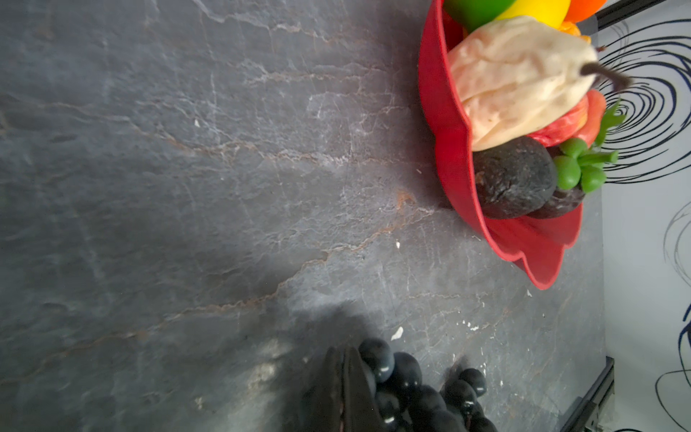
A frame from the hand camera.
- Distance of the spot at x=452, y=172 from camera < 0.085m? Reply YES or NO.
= NO
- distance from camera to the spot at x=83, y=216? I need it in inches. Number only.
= 3.1
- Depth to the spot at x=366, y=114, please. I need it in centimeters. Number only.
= 14.7
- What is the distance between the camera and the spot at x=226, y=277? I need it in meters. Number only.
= 0.101
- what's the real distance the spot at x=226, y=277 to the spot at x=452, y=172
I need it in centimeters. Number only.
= 12.4
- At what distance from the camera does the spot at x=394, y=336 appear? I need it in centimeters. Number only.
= 15.6
